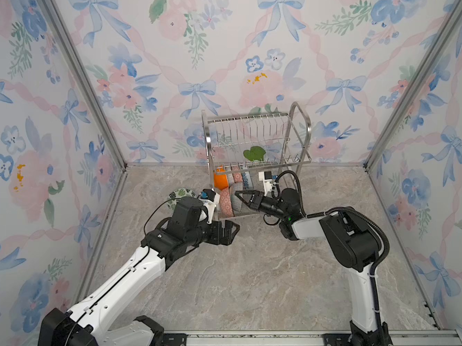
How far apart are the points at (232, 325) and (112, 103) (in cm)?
92.4
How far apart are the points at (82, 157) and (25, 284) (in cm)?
46.9
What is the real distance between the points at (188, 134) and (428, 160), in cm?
92.1
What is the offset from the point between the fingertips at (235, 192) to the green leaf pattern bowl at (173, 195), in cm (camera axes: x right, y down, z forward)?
-25.3, 1.4, 13.3
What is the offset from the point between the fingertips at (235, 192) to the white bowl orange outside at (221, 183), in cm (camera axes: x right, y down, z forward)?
-5.4, -3.7, 8.2
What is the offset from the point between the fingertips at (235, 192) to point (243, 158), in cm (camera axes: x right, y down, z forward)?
2.6, -11.7, -5.2
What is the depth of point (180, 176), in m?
1.185
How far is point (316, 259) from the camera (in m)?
0.932
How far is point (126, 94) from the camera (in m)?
0.995
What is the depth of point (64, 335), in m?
0.449
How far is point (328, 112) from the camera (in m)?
1.057
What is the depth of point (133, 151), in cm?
121.4
